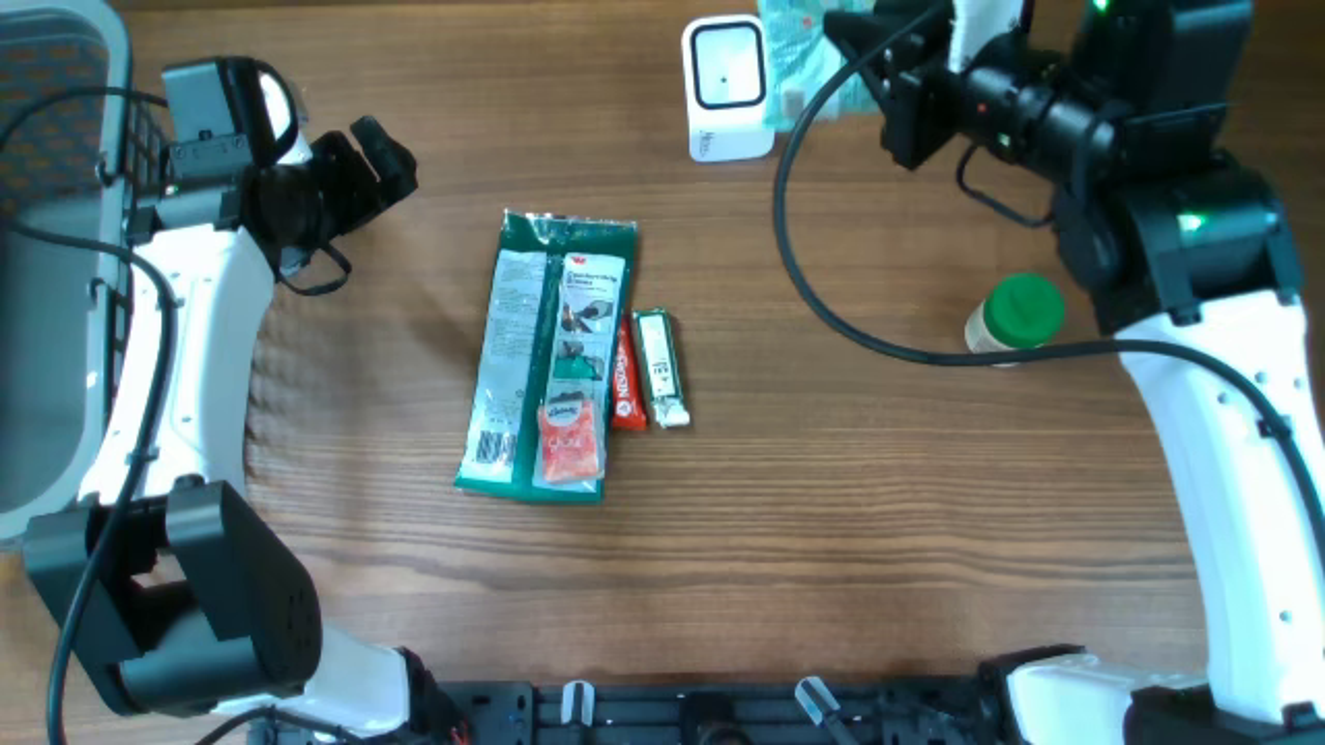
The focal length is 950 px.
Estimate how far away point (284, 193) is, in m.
0.603
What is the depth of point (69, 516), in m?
0.425
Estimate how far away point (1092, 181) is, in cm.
45.1
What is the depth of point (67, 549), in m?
0.416
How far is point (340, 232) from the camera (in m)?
0.733
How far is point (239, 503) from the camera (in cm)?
43.5
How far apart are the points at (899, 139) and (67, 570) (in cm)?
47.0
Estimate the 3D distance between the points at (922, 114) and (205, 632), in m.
0.452
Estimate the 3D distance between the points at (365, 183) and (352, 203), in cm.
1.9
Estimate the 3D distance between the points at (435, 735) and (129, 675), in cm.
31.7
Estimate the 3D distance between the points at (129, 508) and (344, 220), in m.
0.347
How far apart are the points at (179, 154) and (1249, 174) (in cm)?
60.0
